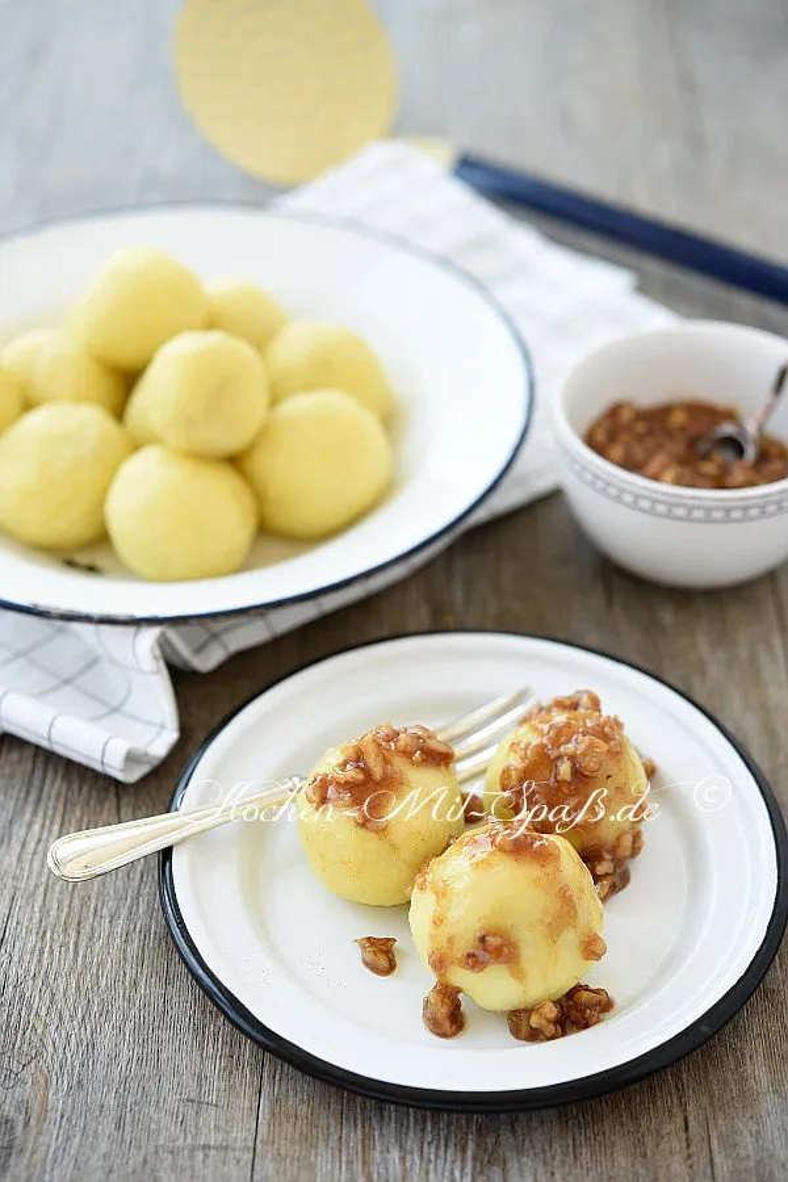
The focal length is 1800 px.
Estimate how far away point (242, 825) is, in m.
0.636
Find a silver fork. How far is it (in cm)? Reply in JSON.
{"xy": [188, 824], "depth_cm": 62.1}
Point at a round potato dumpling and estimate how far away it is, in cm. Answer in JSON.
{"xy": [575, 783], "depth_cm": 61.3}
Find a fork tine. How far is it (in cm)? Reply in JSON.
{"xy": [483, 716], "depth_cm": 67.8}
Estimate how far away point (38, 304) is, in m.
0.856
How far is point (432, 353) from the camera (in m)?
0.836
